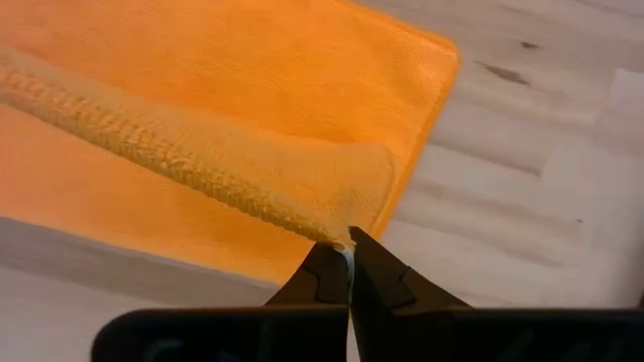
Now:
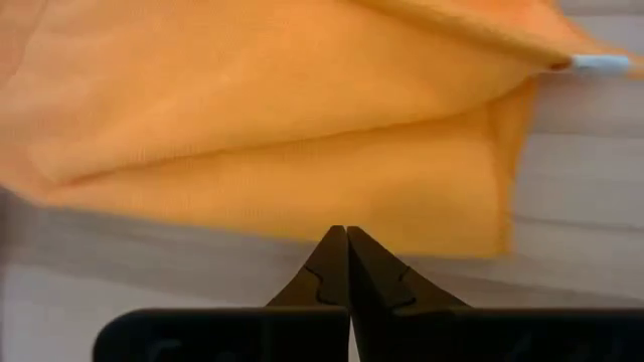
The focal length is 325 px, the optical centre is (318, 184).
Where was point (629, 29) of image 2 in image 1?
[459, 162]
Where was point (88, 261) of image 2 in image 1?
[22, 265]
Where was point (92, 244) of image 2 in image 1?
[26, 251]
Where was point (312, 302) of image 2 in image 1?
on the gripper
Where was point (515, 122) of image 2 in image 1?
[379, 211]
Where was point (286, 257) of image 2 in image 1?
[206, 279]
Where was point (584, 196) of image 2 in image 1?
[409, 263]
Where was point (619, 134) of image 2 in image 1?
[437, 228]
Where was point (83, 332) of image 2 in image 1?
[18, 321]
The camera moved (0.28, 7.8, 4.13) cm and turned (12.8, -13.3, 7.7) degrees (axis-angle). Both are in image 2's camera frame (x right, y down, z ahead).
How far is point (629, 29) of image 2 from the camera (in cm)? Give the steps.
Match in image 1: (459, 162)
Lens distortion: small
With the camera's turn undone = (459, 162) rotated by (-12.8, 13.3, -7.7) degrees = (561, 210)
Shift in y = 210 - 29 = 181 px
Pixels from centre = 210 - 184 = 26 px
Depth = (focal length · move down - pixels from centre · move ahead) / shift = (325 · 7.8 - 26 · 4.13) / 181 = (2535 - 107.38) / 181 = 2427.62 / 181 = 13.4 cm
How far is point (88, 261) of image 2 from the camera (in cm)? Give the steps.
Match in image 1: (22, 265)
Lens distortion: small
With the camera's turn undone = (22, 265) rotated by (-12.8, 13.3, -7.7) degrees = (135, 360)
Shift in y = 360 - 261 = 99 px
Pixels from centre = 360 - 184 = 176 px
Depth = (focal length · move down - pixels from centre · move ahead) / shift = (325 · 7.8 - 176 · 4.13) / 99 = (2535 - 726.88) / 99 = 1808.12 / 99 = 18.3 cm
